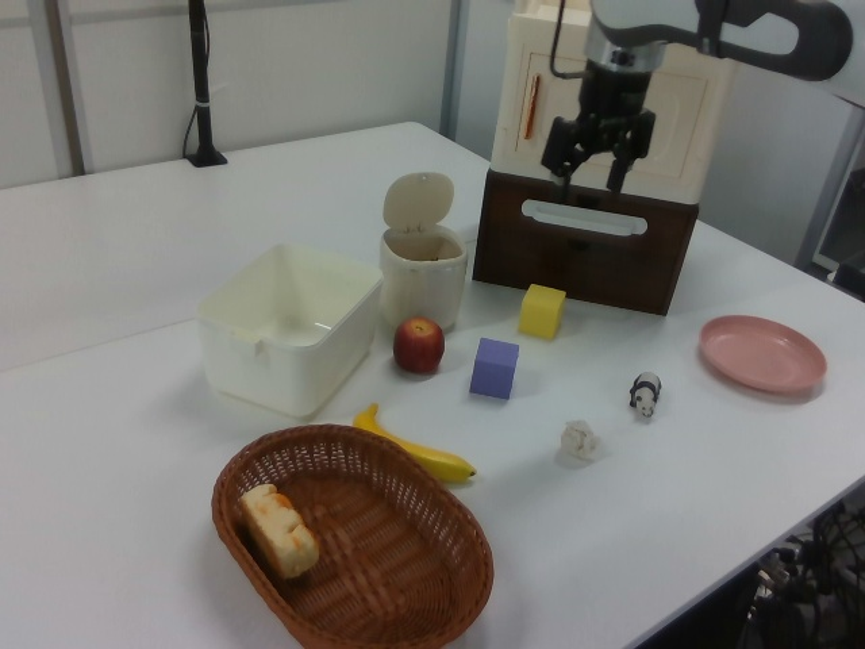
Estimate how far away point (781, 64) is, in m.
0.656
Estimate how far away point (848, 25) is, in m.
0.619
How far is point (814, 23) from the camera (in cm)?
62.8
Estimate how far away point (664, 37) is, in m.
0.727
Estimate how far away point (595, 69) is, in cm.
91.9
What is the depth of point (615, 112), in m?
0.922
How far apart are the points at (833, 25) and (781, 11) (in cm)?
4.1
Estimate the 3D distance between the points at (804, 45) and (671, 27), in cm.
12.1
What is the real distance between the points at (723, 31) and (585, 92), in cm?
26.1
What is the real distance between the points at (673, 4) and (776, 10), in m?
0.092
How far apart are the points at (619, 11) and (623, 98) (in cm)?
17.7
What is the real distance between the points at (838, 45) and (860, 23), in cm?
2.0
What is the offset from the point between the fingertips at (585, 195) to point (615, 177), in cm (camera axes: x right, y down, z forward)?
3.9, -2.4, 1.1
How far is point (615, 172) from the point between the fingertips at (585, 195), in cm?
5.0
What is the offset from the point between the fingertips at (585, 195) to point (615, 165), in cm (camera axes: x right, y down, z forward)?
3.8, -3.8, 0.6
